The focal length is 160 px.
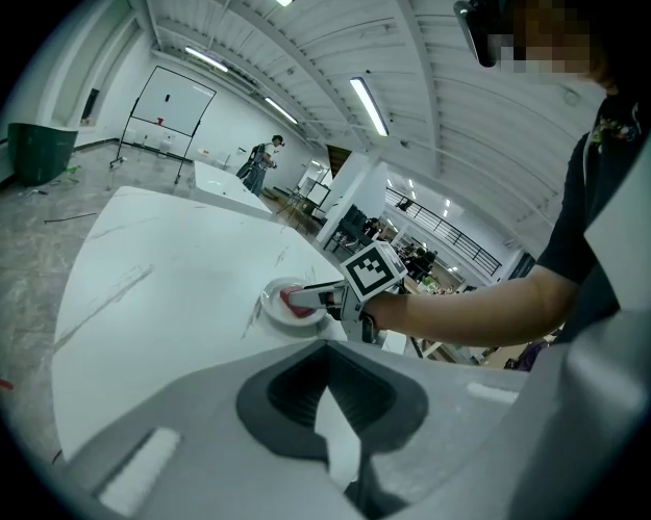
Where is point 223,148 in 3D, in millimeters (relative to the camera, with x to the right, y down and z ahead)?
(-3115, -3455, 3729)

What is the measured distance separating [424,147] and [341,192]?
7.584 ft

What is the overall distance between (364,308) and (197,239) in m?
0.36

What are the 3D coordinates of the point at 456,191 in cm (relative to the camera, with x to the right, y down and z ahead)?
(248.4, -130.0, 235.1)

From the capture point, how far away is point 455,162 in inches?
79.73

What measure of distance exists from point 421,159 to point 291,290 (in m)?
3.76

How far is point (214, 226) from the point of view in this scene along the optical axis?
369 millimetres

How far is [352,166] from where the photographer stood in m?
3.92

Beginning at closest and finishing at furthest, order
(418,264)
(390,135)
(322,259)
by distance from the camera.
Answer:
(322,259)
(390,135)
(418,264)

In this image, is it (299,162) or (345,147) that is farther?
(299,162)

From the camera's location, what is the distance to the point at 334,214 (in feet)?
12.53

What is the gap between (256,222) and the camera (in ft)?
1.91

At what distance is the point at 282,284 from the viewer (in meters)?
0.33

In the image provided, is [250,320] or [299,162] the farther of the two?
[299,162]

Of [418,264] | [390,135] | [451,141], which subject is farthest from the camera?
[418,264]

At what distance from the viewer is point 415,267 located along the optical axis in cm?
381.9

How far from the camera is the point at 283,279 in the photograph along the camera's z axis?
34.3 centimetres

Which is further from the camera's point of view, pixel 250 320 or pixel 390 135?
pixel 390 135

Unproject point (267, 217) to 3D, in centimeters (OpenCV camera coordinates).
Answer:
(-60.5, -44.0, 155.1)

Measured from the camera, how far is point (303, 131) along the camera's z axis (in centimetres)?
456.1

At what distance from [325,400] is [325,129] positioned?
573.4 cm

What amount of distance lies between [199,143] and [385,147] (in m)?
5.12

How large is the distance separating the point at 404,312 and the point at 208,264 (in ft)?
1.13
